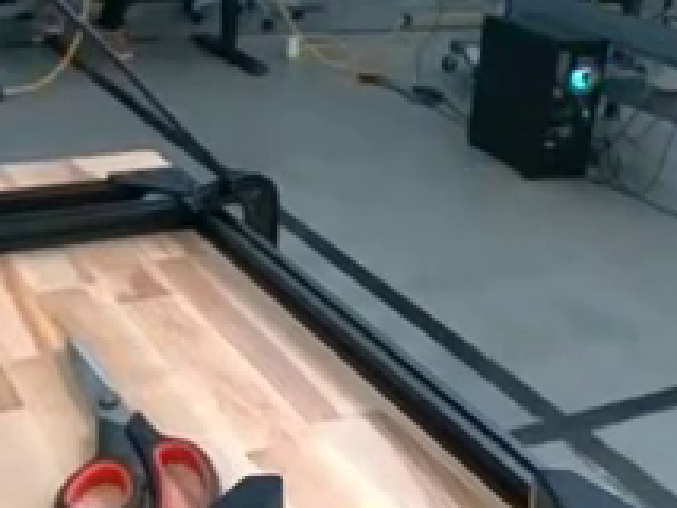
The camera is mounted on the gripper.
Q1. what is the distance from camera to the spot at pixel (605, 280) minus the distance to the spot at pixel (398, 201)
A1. -1.5 ft.

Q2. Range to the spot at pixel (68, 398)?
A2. 1.8 ft.

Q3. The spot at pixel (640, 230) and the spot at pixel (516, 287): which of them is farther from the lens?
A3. The spot at pixel (640, 230).

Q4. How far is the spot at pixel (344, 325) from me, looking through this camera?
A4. 2.1 ft.

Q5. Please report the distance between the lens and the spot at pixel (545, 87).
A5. 11.7 ft.

